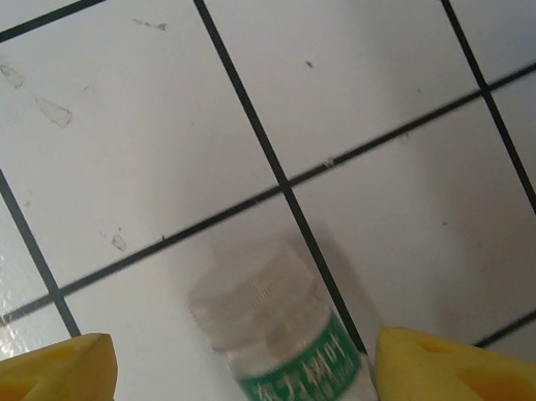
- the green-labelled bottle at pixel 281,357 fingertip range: 3.1 cm
